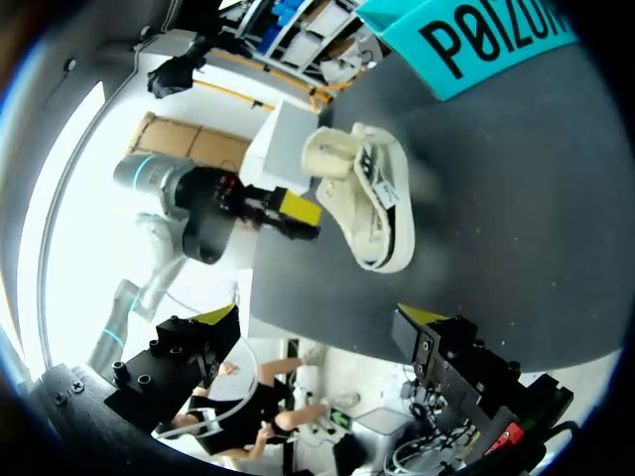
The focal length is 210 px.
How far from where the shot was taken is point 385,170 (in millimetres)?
277

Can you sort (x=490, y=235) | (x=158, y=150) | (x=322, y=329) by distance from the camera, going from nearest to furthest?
(x=490, y=235), (x=322, y=329), (x=158, y=150)

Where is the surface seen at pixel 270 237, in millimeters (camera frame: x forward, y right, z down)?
(722, -165, 6)

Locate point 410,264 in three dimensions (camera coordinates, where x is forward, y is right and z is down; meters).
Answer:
(0.262, 0.124, 0.038)

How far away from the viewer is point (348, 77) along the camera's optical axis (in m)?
1.911

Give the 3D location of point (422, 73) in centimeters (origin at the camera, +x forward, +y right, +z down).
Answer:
(21.0, 15.2, -23.6)

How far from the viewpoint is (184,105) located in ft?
4.556

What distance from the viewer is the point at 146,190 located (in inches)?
8.50

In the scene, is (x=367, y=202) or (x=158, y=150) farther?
(x=158, y=150)

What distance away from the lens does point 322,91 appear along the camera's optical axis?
1.953 meters

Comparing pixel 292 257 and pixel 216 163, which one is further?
pixel 216 163

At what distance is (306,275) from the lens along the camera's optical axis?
1.563 feet

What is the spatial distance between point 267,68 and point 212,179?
2.053m

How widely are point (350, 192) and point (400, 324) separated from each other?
24.3 cm

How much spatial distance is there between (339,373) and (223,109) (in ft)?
7.945

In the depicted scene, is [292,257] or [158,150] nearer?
[292,257]

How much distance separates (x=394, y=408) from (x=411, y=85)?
125.4 cm

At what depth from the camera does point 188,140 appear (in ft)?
4.499

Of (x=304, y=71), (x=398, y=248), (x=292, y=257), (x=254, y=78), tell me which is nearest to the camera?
(x=398, y=248)

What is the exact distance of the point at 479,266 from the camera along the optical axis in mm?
180

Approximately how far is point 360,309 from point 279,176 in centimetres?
37.3

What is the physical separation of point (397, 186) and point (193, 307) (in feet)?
5.166

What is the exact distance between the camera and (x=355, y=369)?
1.112 meters
